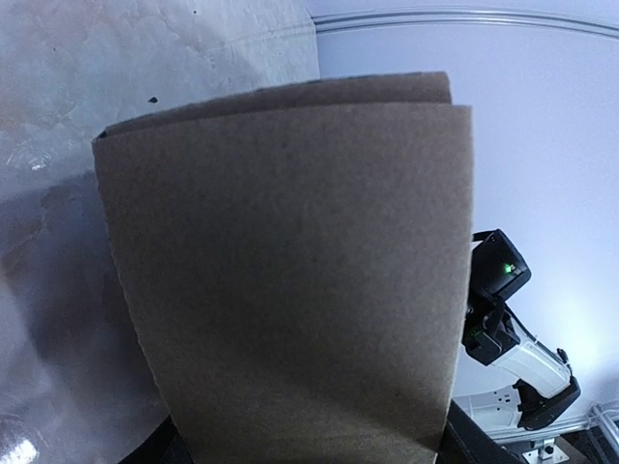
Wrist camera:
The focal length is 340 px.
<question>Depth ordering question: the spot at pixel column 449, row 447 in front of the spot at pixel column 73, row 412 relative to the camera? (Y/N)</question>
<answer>Y</answer>
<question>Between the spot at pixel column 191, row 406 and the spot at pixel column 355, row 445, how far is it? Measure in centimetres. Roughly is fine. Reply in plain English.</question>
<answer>4 cm</answer>
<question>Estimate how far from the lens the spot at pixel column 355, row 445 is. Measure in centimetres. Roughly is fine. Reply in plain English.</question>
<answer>Roughly 7 cm from the viewpoint.</answer>
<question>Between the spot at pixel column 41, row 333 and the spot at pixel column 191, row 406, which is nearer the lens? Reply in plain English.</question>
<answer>Going with the spot at pixel column 191, row 406.</answer>
